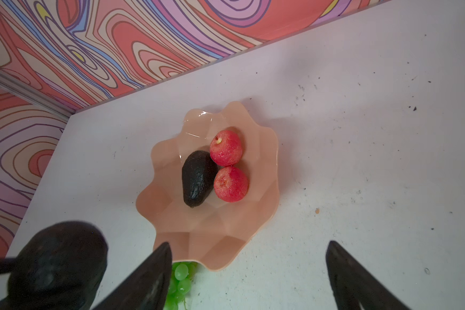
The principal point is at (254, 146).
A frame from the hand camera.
(1) vector from the fingertips to the green grapes, camera axes (x forward, y left, z up), in cm?
Solution: 15.5, 9.1, -11.8
